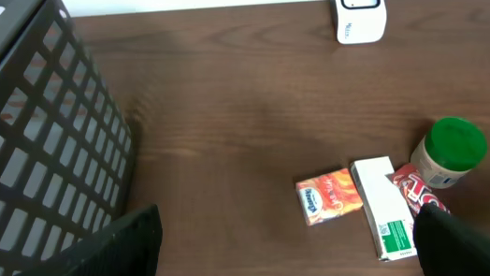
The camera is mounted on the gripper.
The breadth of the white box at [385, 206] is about 0.053 m.
